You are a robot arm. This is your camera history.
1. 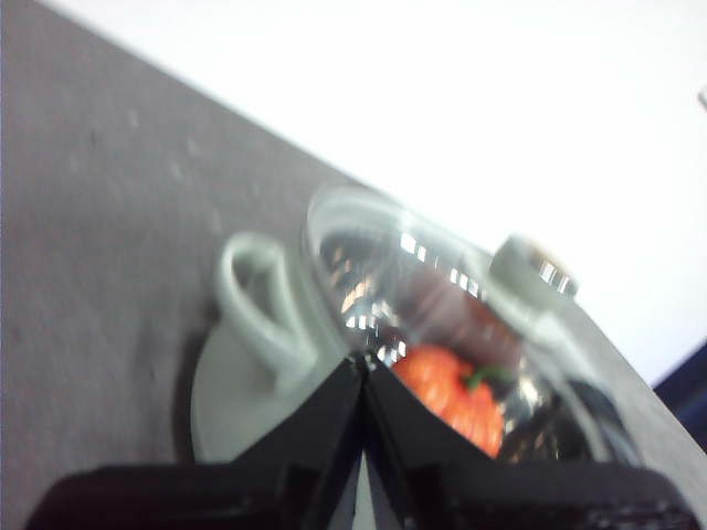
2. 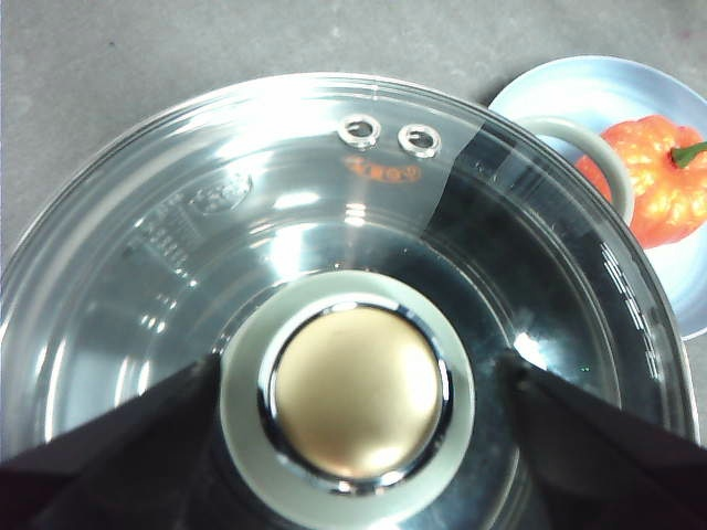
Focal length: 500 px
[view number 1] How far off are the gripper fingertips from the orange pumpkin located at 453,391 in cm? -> About 17.8 cm from the orange pumpkin located at 453,391.
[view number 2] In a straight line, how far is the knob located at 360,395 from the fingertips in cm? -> 1.7 cm in a straight line.
